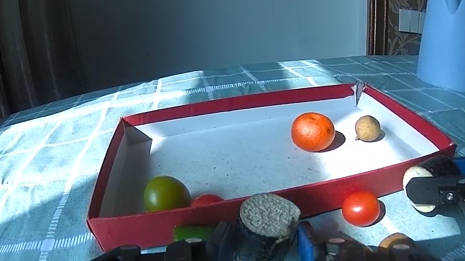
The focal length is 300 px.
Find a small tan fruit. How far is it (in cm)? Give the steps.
Pixel: (368, 128)
Endpoints: (368, 115), (368, 141)
Size in pixels = 141 - 115 = 26 px
Physical size: about 2.8 cm
Depth = focal length * physical size / size in pixels = 300 * 2.8 / 26 = 32.3 cm
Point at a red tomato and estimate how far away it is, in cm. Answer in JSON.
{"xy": [362, 207], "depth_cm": 20.2}
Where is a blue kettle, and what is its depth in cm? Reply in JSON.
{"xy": [450, 50], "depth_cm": 48.3}
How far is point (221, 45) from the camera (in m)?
1.12
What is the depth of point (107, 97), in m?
0.52
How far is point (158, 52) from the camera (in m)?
1.11
